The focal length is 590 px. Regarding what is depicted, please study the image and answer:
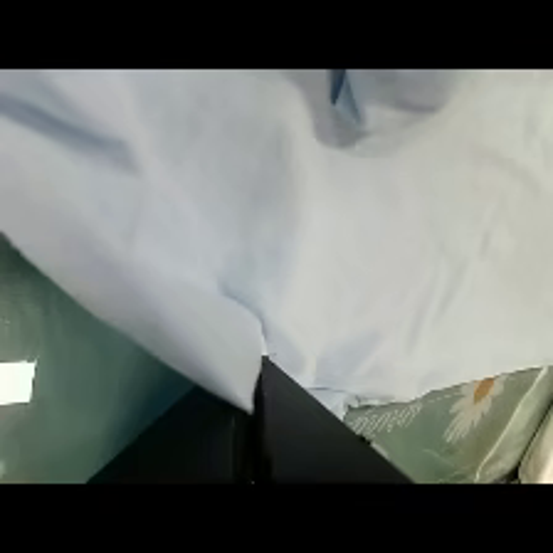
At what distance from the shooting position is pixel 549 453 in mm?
786

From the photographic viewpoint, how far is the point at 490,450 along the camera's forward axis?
64.2cm

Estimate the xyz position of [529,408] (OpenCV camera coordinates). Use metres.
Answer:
(0.311, 0.140, 0.679)

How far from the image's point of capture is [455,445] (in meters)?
0.55

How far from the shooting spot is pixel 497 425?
24.31 inches

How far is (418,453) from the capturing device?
1.582ft

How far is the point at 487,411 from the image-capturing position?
1.854 ft

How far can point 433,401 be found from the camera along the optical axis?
0.45 metres

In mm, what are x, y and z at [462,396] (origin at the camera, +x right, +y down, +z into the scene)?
(171, 92, 494)

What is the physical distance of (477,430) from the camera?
57.3 cm

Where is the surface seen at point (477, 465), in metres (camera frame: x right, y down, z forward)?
(0.235, 0.192, 0.634)

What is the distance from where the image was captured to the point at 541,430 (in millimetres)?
782

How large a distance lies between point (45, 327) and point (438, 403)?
353 millimetres
